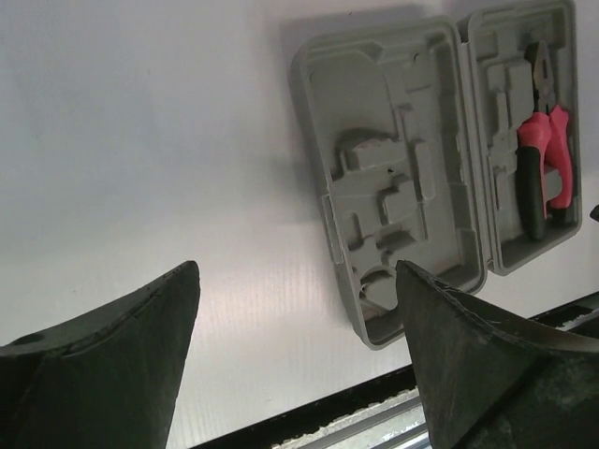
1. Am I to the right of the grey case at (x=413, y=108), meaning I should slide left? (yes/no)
no
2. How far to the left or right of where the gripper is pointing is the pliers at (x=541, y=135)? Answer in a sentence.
Laterally, the pliers at (x=541, y=135) lies away from the gripper tips by 197 mm right.
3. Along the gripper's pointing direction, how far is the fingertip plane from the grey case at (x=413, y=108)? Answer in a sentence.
Counting only the direction the gripper points, the grey case at (x=413, y=108) is ahead of the jaw tips by 144 mm.
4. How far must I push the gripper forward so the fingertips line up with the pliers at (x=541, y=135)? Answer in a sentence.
The axial distance from the jaws to the pliers at (x=541, y=135) is 161 mm.
